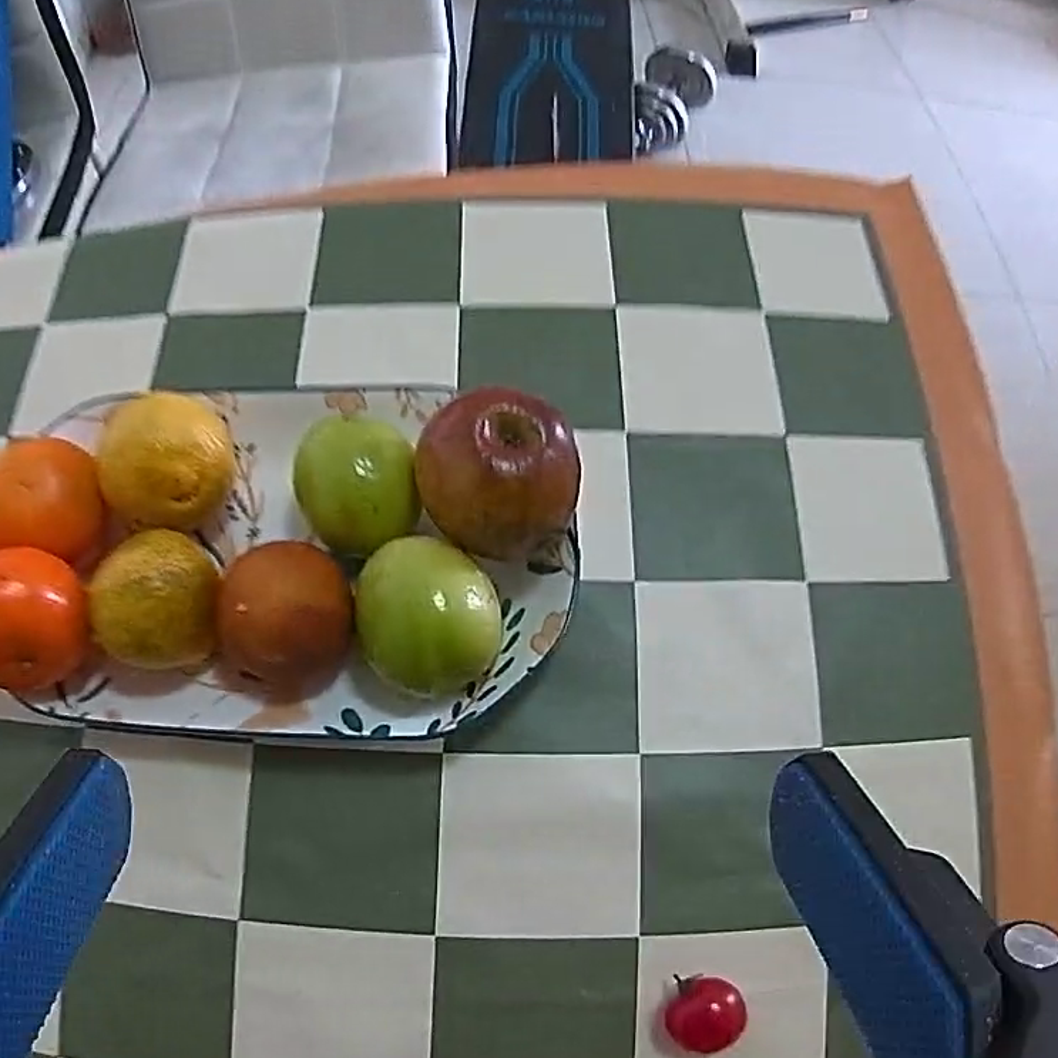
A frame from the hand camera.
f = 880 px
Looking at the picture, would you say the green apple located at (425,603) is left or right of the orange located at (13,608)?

Right.

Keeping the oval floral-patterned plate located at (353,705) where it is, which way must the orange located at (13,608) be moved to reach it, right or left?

Right.

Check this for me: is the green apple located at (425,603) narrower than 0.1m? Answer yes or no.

Yes.

